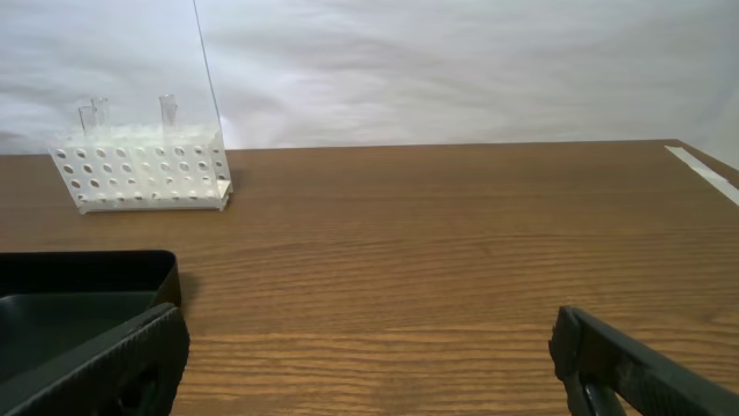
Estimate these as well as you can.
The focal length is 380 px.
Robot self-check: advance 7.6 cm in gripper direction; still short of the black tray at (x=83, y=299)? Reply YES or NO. YES
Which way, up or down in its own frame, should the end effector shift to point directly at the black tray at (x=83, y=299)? down
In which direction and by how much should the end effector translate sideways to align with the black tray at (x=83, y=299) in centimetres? 26.2 cm left
